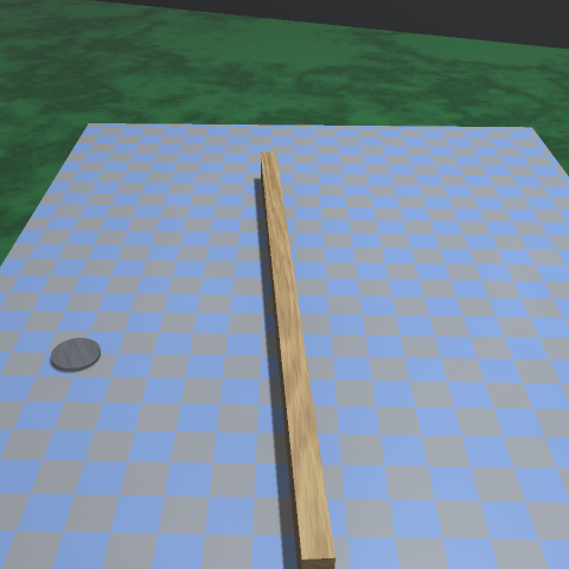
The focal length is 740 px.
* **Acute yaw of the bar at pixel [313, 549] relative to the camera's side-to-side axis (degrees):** 86
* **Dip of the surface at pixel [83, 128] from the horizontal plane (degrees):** 2
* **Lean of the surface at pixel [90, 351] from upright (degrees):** 89
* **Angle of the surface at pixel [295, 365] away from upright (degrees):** 90
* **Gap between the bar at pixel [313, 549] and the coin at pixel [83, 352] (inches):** 2.7
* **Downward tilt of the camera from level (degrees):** 33
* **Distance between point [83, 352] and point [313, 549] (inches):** 5.2
